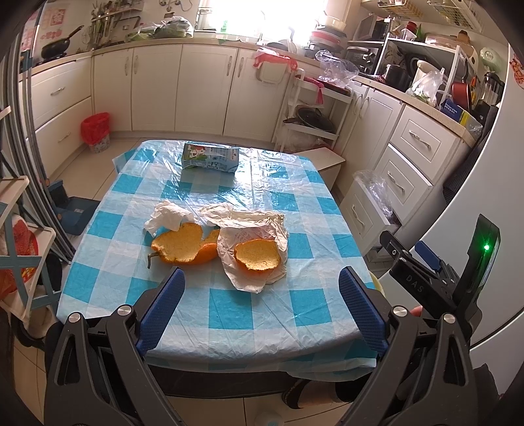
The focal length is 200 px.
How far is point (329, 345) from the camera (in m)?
0.222
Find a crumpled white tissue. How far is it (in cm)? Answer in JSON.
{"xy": [167, 216], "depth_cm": 26.4}
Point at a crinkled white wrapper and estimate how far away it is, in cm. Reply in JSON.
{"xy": [252, 218], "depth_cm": 33.8}
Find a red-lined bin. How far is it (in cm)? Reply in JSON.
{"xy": [96, 131], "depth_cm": 96.1}
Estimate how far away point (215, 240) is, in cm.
29.8
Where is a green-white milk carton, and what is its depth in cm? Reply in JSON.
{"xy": [211, 156], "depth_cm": 40.5}
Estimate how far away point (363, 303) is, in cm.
8.3
